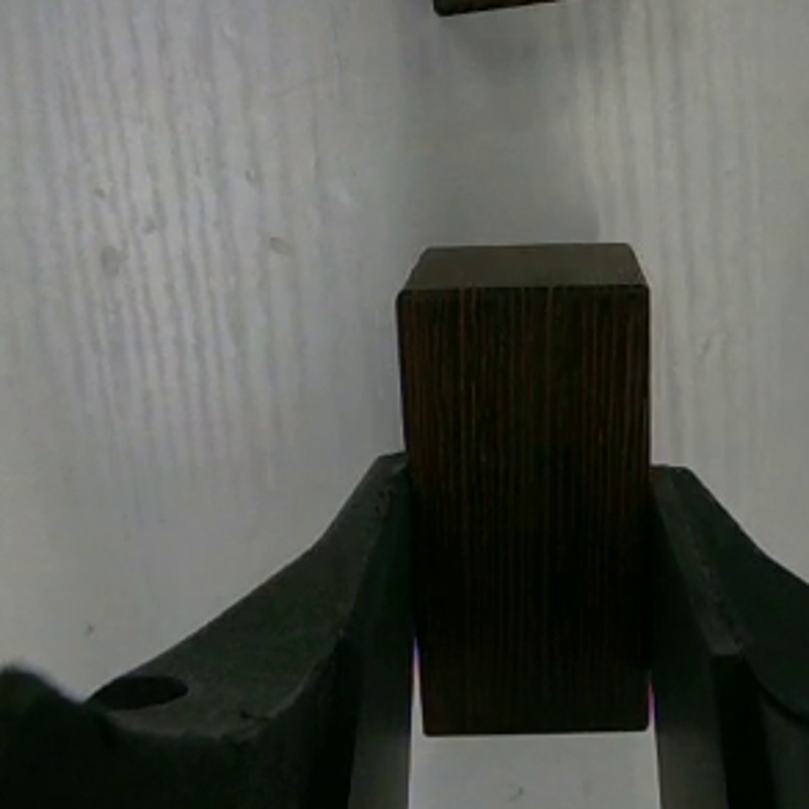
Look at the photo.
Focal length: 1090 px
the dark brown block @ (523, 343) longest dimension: 6.1 cm
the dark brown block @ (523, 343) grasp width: 2.8 cm
